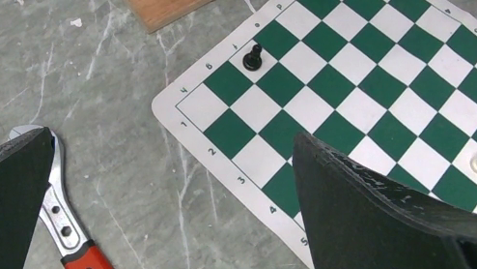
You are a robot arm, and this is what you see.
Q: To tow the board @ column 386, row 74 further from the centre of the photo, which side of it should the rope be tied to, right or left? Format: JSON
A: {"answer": "right"}
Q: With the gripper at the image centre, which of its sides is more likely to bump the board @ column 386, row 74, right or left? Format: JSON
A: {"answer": "right"}
